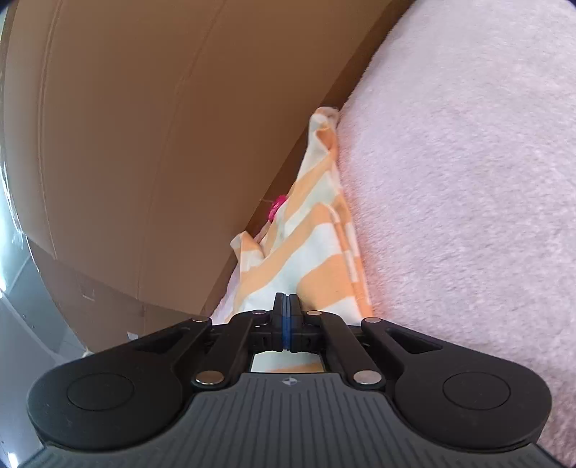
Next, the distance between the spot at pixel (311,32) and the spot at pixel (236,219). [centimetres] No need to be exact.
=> roughly 27 cm
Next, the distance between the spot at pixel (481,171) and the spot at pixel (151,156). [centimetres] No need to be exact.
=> roughly 36 cm
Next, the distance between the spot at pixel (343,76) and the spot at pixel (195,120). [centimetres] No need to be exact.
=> roughly 18 cm
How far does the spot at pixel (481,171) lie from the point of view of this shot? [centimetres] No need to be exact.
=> Approximately 11 cm.
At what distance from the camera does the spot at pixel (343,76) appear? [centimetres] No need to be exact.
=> I'd estimate 25 cm.
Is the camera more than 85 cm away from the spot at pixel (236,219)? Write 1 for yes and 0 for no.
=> 0
